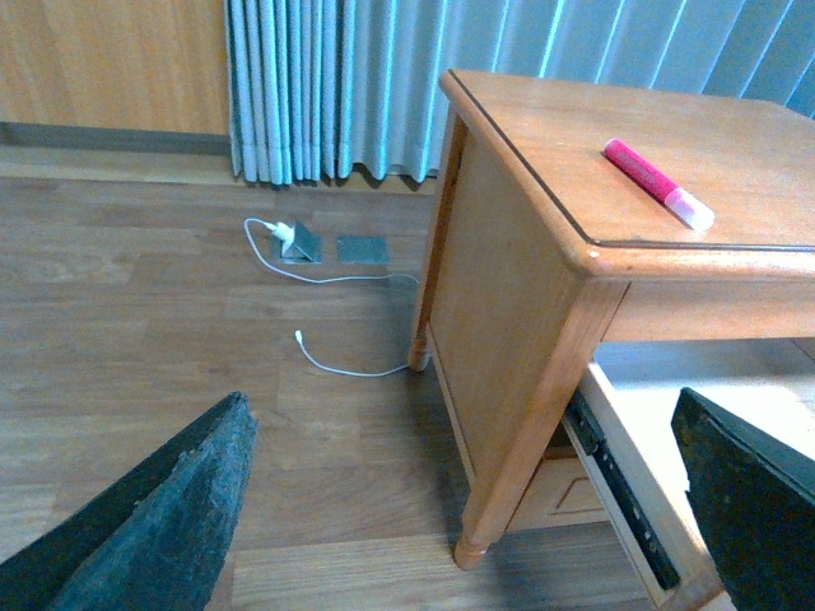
- Is the marker near (655,183) beyond where the jaws end up after a 20 in advance along their pointing direction? Return a boolean.
- False
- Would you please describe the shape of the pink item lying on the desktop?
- It is a long, thin cylinder.
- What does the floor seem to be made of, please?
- Wood or wood-look planks.
- Is the marker near (655,183) left or right of the robot hand?
- Right
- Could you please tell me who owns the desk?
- Can't tell from the photo.
